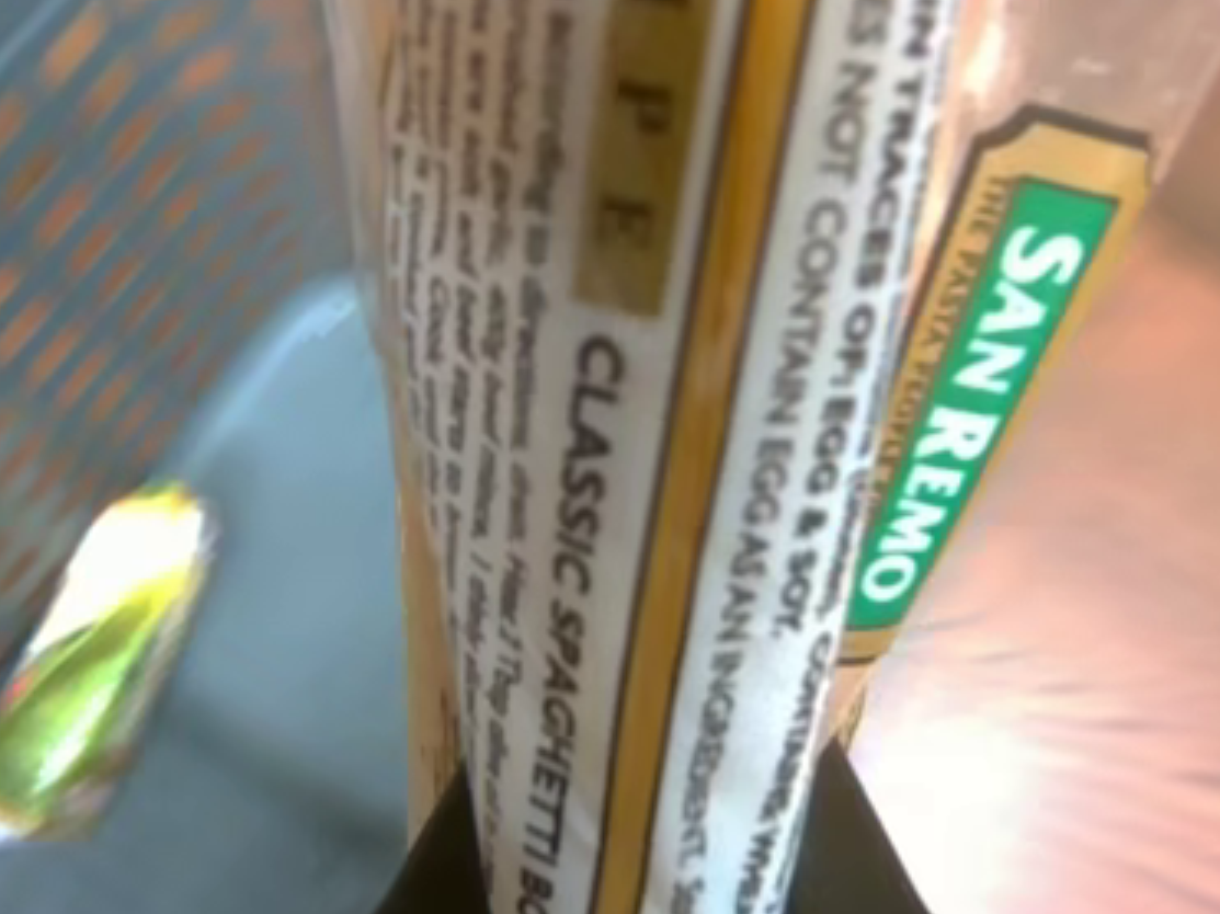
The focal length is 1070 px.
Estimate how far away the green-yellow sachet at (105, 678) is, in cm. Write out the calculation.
True span: about 5.6 cm
Opposite edges: (31, 639), (153, 703)
Span in the image = sqrt((153 - 31)^2 + (703 - 639)^2) = 138 px
Depth = focal length * true span / span in the image = 1070 * 5.6 / 138 = 43.4 cm
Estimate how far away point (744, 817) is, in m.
0.067
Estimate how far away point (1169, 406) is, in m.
0.559
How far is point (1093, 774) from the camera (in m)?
0.496
